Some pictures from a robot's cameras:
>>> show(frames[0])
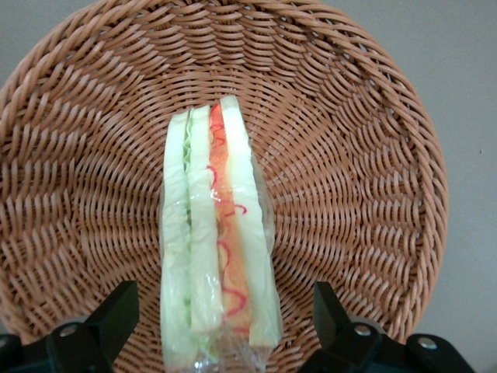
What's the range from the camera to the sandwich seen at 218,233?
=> 13.1 cm.
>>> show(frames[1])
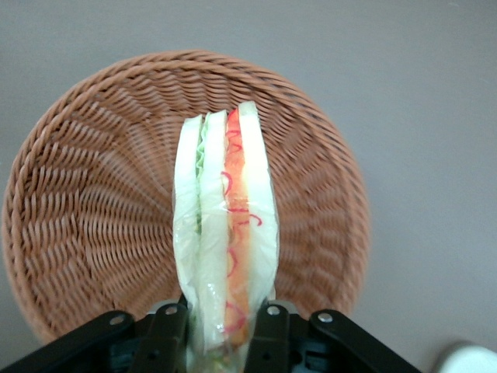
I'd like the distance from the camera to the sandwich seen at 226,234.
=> 13.4 cm.
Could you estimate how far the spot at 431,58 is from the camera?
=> 29.4 cm.
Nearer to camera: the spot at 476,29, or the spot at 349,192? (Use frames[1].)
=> The spot at 349,192.
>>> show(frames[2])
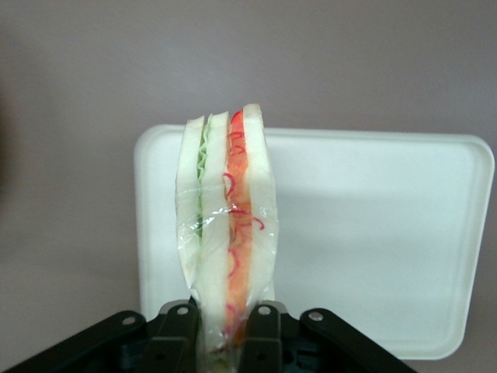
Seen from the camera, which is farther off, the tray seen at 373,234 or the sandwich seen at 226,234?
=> The tray.
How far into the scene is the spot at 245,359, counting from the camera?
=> 8.4 cm.
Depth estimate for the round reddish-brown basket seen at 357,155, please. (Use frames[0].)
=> 22.2 cm.
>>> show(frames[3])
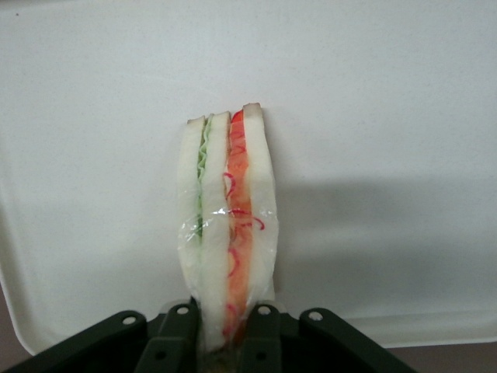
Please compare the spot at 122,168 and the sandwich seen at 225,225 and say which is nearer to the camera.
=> The sandwich seen at 225,225.
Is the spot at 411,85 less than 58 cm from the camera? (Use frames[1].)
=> Yes.
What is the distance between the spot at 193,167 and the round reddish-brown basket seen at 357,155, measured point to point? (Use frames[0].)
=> 13.2 cm.
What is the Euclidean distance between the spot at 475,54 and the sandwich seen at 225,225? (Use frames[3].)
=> 18.8 cm.
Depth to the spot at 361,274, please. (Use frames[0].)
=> 22.6 cm.
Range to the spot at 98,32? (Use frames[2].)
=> 30.0 cm.
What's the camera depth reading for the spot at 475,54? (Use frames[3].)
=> 18.6 cm.
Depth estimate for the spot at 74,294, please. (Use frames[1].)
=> 26.9 cm.
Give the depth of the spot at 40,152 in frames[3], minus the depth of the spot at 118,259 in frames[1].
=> -7.0 cm.
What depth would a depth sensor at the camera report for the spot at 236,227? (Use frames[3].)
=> 13.6 cm.
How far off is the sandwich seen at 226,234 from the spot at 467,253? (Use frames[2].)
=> 34.5 cm.
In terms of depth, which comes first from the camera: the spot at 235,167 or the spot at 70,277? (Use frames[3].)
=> The spot at 235,167.
